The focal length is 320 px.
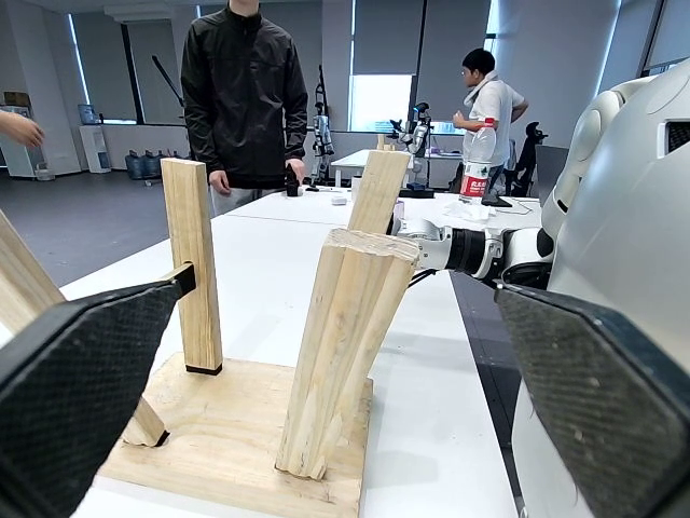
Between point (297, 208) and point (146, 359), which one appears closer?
point (146, 359)

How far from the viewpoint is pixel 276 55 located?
115.1 centimetres

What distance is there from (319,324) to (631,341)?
155 millimetres

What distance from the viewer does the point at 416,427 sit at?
316 mm

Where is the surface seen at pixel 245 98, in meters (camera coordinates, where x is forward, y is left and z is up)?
(1.160, 0.350, 0.627)

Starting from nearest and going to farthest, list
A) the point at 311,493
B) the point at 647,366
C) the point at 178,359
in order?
the point at 647,366 < the point at 311,493 < the point at 178,359

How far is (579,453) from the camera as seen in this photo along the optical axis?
0.06 m

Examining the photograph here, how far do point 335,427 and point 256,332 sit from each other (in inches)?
9.96

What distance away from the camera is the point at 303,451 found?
0.23 meters

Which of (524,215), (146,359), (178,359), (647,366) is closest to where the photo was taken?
(647,366)

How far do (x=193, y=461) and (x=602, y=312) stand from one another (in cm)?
27.5

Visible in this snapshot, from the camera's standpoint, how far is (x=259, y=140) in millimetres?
1206

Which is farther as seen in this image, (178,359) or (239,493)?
(178,359)

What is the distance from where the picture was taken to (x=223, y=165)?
1234mm

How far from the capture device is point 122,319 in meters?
0.07

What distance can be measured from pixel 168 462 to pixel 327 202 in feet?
3.39

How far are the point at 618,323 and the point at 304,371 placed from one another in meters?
0.17

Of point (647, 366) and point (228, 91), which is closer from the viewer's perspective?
point (647, 366)

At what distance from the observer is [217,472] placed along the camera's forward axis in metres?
0.24

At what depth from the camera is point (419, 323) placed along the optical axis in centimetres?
48.4

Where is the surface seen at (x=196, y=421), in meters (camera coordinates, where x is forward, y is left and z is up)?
(0.276, 0.124, -0.123)

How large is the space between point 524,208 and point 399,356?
96.7 cm

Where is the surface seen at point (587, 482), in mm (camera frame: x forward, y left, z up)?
(61, -45, -39)
